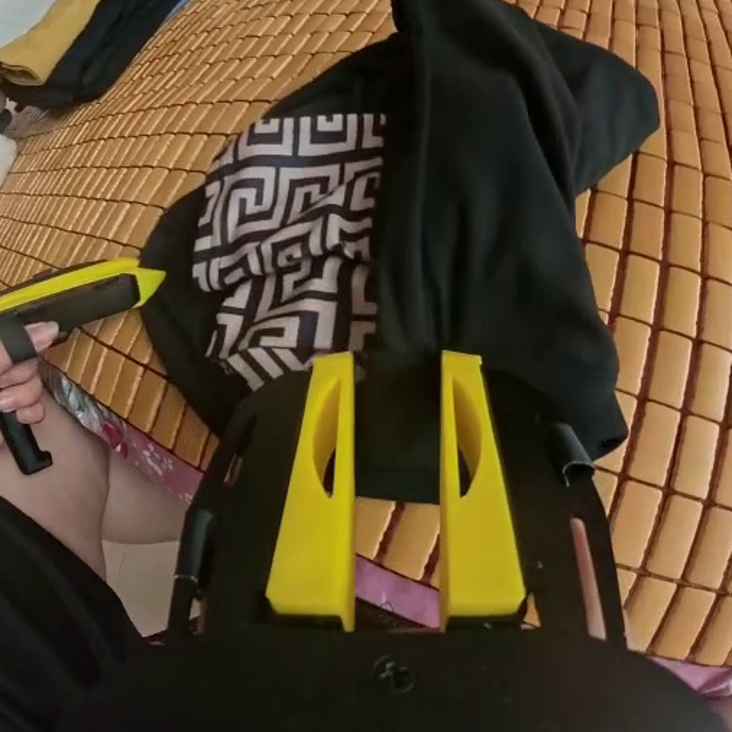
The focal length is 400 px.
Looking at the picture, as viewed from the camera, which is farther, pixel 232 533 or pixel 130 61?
pixel 130 61

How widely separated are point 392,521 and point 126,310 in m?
0.214

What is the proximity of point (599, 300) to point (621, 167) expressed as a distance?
0.089 meters

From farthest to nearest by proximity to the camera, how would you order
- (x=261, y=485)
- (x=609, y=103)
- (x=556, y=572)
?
1. (x=609, y=103)
2. (x=261, y=485)
3. (x=556, y=572)

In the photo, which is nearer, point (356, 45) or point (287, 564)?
point (287, 564)

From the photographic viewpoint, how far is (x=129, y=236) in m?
0.282

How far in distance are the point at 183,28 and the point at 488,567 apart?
2.191 feet

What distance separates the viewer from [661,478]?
14.4 cm

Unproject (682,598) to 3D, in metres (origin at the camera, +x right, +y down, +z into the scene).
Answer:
(0.136, 0.104, 0.126)

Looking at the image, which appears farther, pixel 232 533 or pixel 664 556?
pixel 664 556

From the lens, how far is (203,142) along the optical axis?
289 millimetres

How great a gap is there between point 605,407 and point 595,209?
4.42 inches

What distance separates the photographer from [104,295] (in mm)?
230

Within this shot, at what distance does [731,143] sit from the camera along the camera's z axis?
16.5 cm

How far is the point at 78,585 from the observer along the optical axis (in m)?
0.240

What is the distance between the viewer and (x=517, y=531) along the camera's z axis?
0.218 feet

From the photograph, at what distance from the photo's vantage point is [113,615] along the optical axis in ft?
0.834

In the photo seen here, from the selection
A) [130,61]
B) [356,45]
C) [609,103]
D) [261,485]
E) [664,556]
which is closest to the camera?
[261,485]

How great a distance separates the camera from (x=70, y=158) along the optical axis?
1.236 ft

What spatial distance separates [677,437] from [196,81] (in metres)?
0.492

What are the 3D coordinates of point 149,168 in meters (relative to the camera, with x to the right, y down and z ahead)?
(-0.192, -0.169, 0.303)

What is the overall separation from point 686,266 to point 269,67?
361mm

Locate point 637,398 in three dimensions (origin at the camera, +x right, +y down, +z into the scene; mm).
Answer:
(122, 15, 157)
